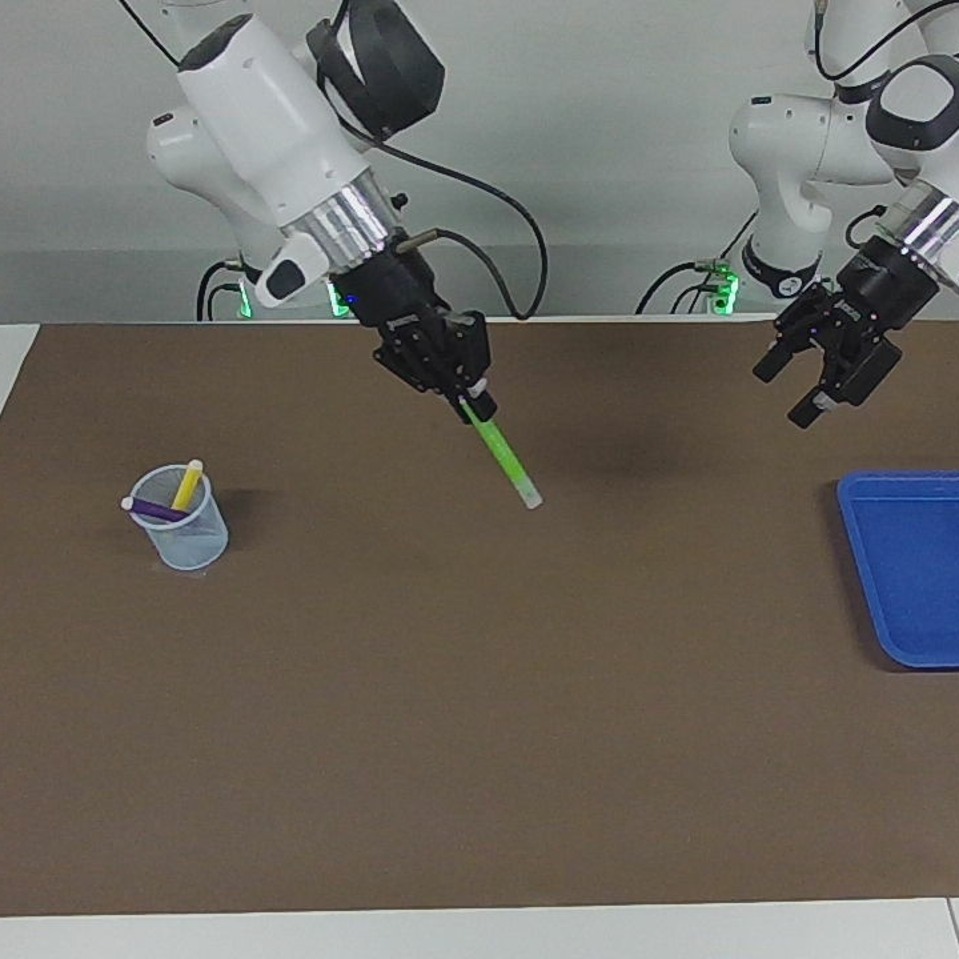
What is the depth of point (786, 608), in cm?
97.1
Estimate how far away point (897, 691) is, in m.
0.91
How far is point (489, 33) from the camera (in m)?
1.51
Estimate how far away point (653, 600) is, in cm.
97.5
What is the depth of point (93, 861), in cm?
80.2
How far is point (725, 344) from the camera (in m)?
1.22
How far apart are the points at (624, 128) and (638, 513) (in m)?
1.00
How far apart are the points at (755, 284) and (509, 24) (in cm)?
67.7
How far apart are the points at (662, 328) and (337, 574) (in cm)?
60.7
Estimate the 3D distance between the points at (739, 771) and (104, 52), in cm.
162.5
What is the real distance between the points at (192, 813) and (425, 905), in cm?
25.6
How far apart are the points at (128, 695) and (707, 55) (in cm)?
146.2
